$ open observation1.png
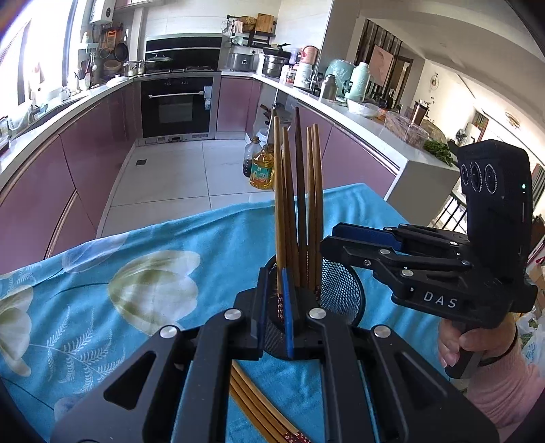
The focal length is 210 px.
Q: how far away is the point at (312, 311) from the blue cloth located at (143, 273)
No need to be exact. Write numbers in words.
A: two hundred thirty-seven millimetres
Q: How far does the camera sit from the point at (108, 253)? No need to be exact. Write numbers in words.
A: two hundred twenty-one millimetres
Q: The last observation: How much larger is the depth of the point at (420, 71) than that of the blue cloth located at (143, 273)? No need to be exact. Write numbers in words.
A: two thousand five hundred sixty-nine millimetres
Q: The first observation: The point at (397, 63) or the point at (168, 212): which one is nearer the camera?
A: the point at (168, 212)
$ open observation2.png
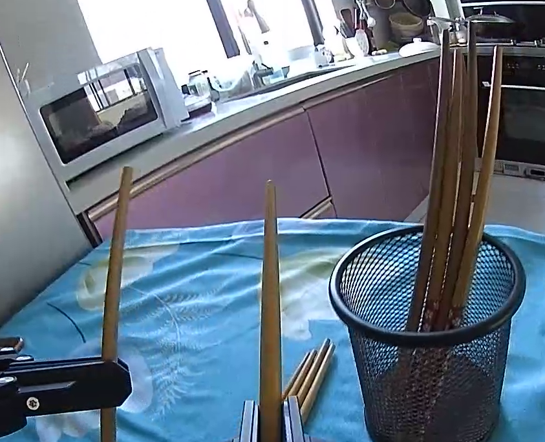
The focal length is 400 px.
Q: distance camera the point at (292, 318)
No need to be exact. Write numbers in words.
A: three hundred twenty millimetres
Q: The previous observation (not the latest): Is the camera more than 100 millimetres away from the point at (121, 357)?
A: yes
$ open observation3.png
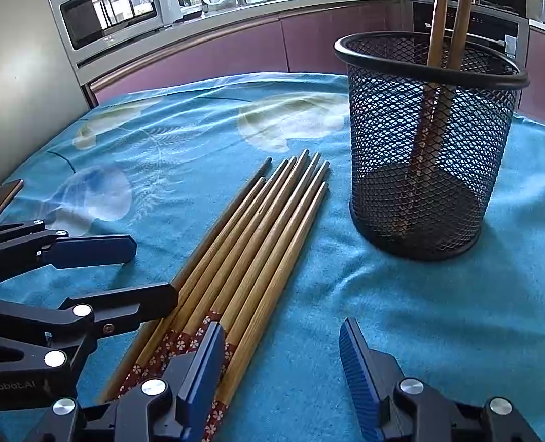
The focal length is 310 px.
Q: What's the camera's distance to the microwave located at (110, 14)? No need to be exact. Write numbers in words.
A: six hundred eighty-eight millimetres
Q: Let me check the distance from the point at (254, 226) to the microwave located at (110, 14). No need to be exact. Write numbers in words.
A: nine hundred forty-two millimetres
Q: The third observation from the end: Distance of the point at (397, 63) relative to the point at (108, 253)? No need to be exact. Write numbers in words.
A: four thousand seven hundred thirty-one millimetres
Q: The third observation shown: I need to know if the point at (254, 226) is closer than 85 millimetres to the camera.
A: no
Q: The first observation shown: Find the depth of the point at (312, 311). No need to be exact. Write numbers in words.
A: eighty-one millimetres
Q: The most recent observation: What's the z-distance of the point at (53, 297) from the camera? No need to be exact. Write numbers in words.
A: one hundred seventy-one millimetres
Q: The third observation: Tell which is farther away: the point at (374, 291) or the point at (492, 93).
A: the point at (374, 291)
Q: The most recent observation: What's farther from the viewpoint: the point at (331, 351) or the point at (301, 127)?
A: the point at (301, 127)
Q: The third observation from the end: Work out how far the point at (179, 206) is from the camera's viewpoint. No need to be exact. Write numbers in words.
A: one thousand three hundred sixty millimetres
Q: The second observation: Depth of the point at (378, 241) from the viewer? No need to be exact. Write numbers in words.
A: two hundred four millimetres
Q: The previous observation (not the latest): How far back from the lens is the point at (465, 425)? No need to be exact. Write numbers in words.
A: one hundred fifty-six millimetres
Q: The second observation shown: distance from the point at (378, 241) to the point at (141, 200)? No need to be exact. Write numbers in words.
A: seven hundred twenty-two millimetres
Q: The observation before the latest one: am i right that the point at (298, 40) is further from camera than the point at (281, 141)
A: yes
